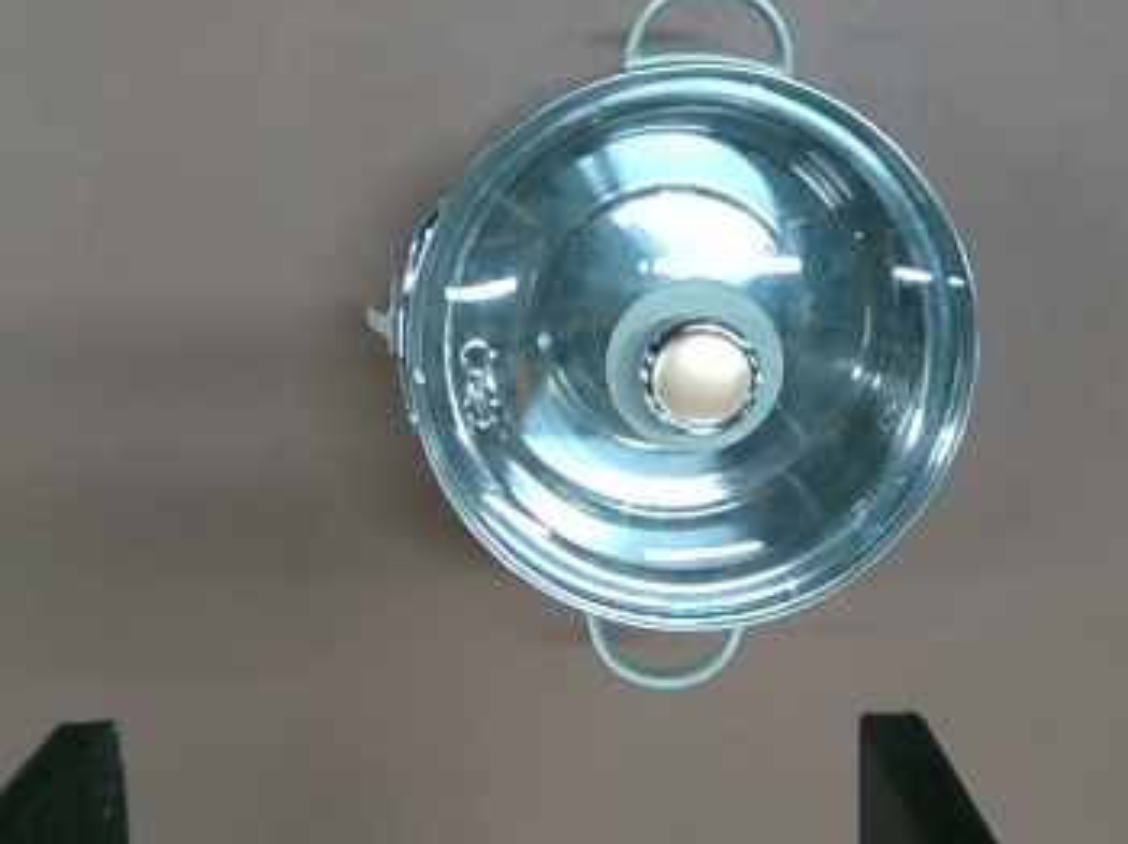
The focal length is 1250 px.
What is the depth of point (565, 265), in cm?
60.6
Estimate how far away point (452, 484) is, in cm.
52.3
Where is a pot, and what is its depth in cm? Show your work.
Pixel: (678, 326)
Endpoints: (479, 534), (904, 158)
Apparent size = √((904 − 479)² + (534 − 158)²) = 567 px
True size ≈ 23.6 cm
Depth = focal length × true size ÷ apparent size = 1250 × 23.6 ÷ 567 = 52.0 cm
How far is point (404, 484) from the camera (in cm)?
66.5
